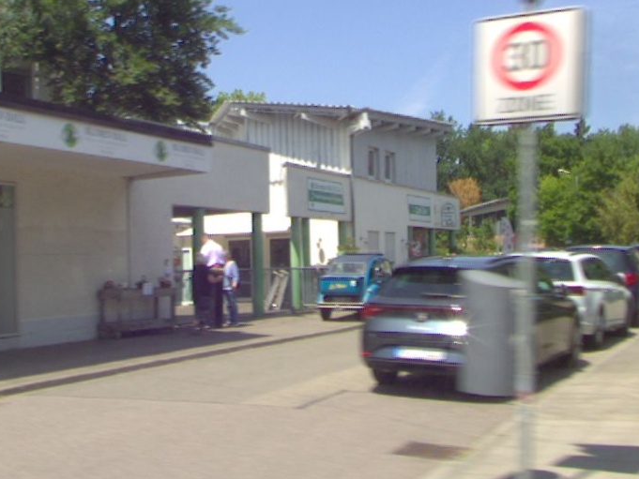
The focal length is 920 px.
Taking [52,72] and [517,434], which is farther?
[52,72]

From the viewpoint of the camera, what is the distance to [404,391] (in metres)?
10.2

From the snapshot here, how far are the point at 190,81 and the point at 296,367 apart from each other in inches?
408

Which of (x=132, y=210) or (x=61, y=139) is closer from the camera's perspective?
(x=61, y=139)

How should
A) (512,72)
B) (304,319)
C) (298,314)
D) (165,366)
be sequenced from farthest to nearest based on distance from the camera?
(298,314) → (304,319) → (165,366) → (512,72)

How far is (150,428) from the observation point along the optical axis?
26.5ft

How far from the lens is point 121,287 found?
675 inches

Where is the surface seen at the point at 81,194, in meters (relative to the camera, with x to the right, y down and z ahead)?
(-4.41, -0.79, 16.56)

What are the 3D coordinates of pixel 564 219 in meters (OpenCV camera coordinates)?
(15.04, -1.15, 59.73)

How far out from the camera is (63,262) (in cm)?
1605

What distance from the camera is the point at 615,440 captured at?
7.20 meters

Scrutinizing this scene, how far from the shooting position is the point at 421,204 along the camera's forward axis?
39.5 m

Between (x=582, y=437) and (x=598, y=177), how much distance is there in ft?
178

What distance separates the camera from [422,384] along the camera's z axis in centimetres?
1094

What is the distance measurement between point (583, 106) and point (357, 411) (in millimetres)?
4507

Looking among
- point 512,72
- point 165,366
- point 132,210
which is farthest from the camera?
point 132,210

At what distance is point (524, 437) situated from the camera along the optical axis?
7.48 m

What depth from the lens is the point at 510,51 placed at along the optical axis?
5.54 m

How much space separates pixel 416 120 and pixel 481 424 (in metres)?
28.6

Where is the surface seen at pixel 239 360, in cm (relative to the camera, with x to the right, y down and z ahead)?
(-126, 180, 1417)

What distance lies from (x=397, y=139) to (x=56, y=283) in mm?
22736

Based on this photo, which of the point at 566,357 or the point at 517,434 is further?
the point at 566,357

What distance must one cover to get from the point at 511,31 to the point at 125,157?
9.67 m
